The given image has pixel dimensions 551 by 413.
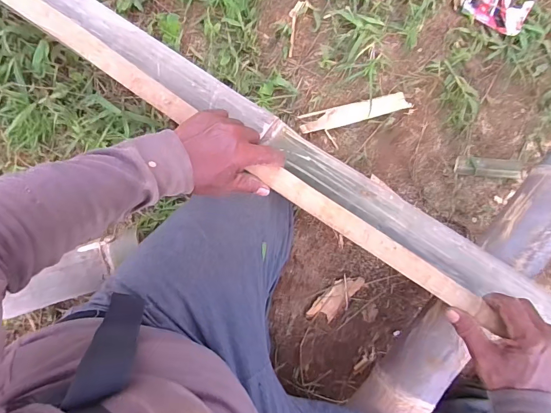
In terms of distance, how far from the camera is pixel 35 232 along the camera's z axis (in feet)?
0.92

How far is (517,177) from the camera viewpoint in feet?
2.53

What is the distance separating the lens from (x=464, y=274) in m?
0.54

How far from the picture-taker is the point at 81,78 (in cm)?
64.7

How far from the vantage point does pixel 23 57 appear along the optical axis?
2.043 ft

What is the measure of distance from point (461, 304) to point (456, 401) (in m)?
0.32

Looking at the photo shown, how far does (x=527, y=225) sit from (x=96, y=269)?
2.244ft

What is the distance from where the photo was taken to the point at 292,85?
0.68 meters

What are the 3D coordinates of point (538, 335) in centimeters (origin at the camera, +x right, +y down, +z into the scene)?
(28.4, 14.1, 42.0)

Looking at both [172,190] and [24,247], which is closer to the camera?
[24,247]

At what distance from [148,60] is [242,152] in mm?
238

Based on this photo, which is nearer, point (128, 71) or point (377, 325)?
point (128, 71)

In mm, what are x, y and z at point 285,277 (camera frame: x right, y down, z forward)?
(15, 134, 690)

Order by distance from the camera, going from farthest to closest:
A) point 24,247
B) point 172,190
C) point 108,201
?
point 172,190 → point 108,201 → point 24,247

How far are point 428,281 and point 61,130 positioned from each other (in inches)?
25.27

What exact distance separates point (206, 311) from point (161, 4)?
22.46 inches

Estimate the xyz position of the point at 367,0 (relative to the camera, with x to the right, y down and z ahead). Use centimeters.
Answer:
(17.2, -39.2, 71.9)

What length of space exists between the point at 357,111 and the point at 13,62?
2.046ft

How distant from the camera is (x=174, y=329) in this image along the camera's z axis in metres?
0.46

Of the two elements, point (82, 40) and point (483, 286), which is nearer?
point (82, 40)

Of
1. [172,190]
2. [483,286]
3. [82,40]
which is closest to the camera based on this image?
[172,190]

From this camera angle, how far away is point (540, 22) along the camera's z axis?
78.5 centimetres

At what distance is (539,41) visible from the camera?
2.582 feet
